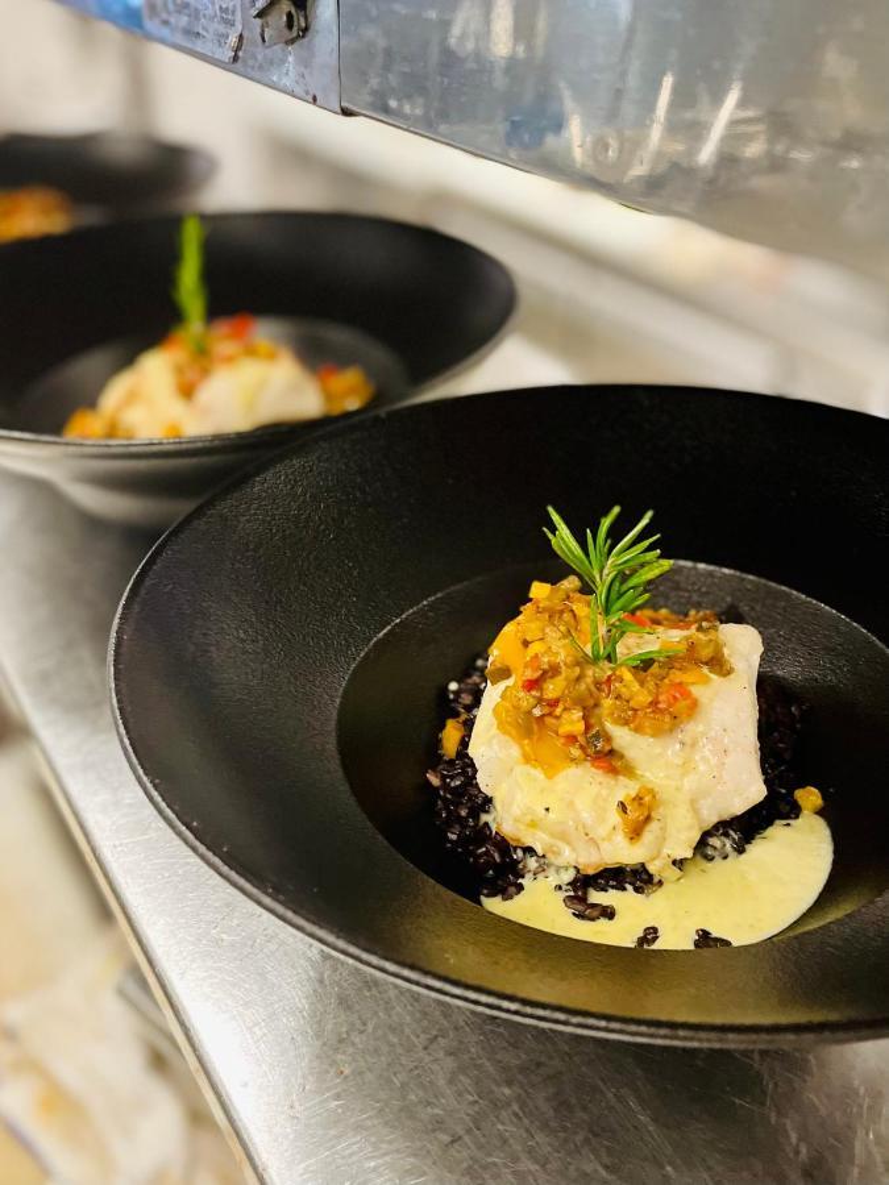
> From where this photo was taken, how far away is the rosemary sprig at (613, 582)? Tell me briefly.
Depth: 54.9 centimetres.
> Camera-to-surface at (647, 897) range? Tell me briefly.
Around 53.6 centimetres.
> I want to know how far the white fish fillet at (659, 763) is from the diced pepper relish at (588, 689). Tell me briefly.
Around 3.3 centimetres.
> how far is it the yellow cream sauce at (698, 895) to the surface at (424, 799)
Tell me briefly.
9.2 centimetres or so.
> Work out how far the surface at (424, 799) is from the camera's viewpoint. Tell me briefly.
About 56.3 centimetres.
